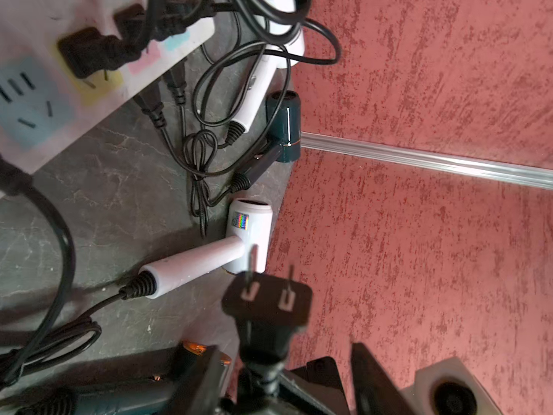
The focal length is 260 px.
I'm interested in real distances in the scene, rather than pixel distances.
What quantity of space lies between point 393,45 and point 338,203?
405 millimetres

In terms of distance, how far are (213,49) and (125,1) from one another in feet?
0.512

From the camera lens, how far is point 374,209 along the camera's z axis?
2.461 ft

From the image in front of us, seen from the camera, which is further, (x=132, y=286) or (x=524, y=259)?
(x=524, y=259)

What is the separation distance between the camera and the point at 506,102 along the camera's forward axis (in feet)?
1.698

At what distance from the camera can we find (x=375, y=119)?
0.683 metres

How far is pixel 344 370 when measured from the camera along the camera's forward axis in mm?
636

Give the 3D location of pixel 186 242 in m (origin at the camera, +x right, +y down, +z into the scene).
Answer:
(-0.118, 0.044, 0.346)

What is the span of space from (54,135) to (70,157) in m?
0.044

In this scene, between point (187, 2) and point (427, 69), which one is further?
point (427, 69)

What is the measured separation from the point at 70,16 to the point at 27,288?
16.4 centimetres

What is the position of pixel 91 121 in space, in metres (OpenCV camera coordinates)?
(-0.118, -0.051, 0.169)

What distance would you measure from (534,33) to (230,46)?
0.473 m

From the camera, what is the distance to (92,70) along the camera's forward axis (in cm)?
15.5

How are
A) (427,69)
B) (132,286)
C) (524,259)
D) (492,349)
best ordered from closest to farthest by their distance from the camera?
(132,286) → (427,69) → (492,349) → (524,259)

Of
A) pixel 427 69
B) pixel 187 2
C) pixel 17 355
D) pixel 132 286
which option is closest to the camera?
pixel 17 355

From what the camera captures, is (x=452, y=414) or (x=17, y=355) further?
(x=17, y=355)

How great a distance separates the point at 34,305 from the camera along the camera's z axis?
0.187 metres

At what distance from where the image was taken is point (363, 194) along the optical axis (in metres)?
0.771

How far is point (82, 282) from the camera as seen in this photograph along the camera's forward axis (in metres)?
0.218

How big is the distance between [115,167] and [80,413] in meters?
0.185

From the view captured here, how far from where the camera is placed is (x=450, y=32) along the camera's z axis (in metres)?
0.433

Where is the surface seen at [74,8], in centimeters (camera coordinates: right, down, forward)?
(-11.2, -10.3, 14.8)
